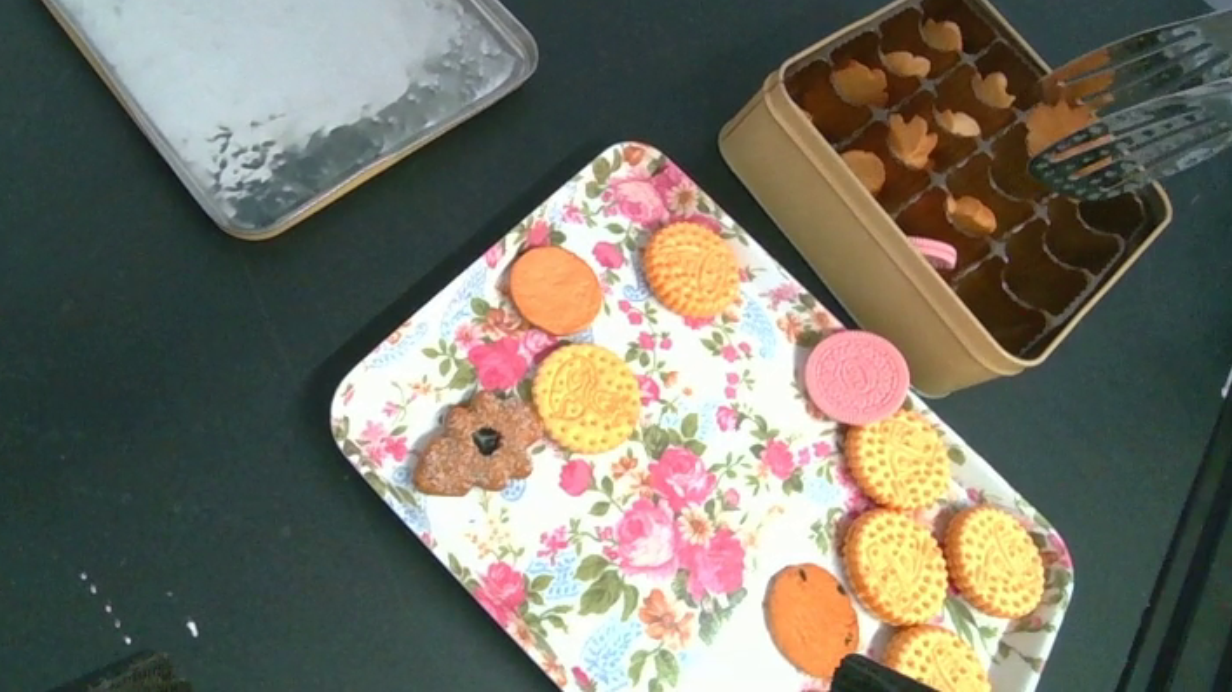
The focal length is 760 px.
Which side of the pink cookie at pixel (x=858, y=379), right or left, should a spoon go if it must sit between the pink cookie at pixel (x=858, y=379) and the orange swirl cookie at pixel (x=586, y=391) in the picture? left
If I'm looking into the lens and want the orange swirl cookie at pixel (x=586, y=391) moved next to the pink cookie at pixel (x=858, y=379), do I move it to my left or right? left
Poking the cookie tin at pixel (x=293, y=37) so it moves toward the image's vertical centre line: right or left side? left
